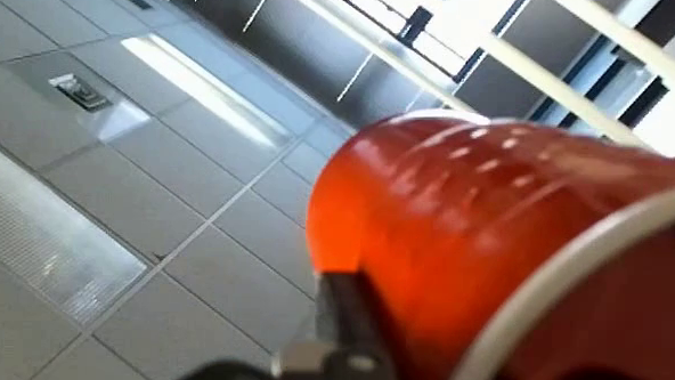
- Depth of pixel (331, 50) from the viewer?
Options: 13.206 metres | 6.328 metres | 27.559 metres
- 6.328 metres
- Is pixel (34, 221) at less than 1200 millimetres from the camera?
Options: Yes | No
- No
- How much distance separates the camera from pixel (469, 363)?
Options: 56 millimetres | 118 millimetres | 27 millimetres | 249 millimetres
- 118 millimetres
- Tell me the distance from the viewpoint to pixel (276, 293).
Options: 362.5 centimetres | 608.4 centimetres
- 362.5 centimetres
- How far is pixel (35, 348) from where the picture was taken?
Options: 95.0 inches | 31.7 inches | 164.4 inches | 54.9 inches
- 95.0 inches
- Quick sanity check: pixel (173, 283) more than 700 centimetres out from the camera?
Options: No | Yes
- No
